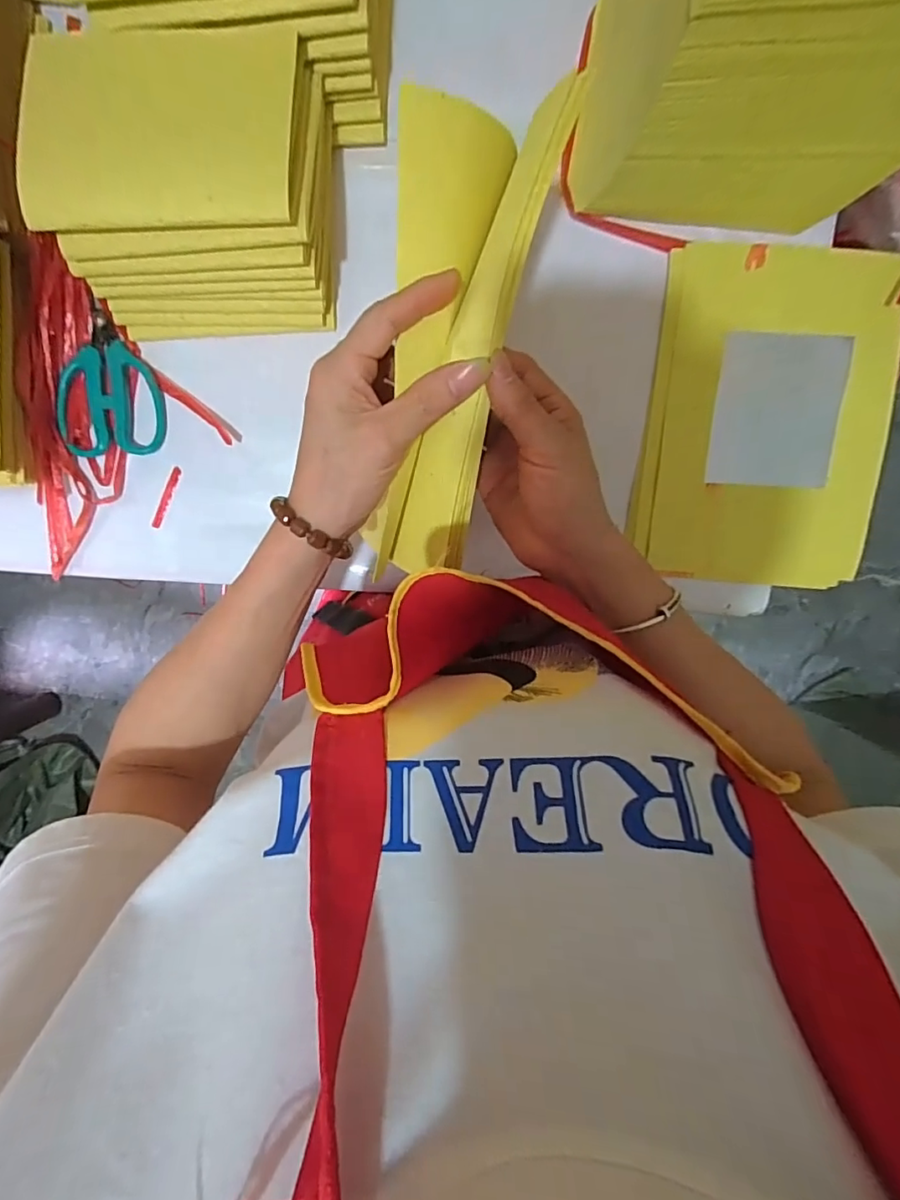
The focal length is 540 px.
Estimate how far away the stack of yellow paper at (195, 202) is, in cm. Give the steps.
Edges: (15, 182), (335, 182)
Actual size: about 21.2 cm
Apparent size = 335 - 15 = 320 px
Depth = focal length * actual size / apparent size = 540 * 21.2 / 320 = 35.8 cm
